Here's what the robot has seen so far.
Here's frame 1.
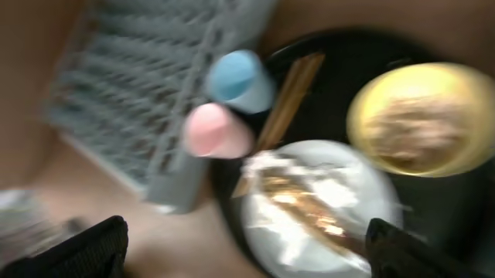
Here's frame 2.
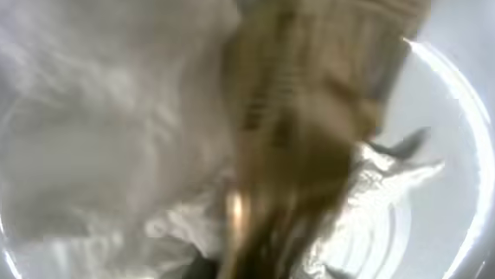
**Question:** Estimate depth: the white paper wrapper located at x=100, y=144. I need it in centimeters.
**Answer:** ~8.1cm

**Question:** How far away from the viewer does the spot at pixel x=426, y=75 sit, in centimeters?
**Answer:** ~8.0cm

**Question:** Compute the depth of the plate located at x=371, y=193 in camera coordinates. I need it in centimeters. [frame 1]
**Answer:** ~30.0cm

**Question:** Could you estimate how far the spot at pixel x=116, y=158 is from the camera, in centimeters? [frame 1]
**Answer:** ~56.2cm

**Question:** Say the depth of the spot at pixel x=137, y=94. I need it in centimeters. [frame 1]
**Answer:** ~57.5cm

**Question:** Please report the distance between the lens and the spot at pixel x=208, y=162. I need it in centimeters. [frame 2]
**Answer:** ~8.9cm

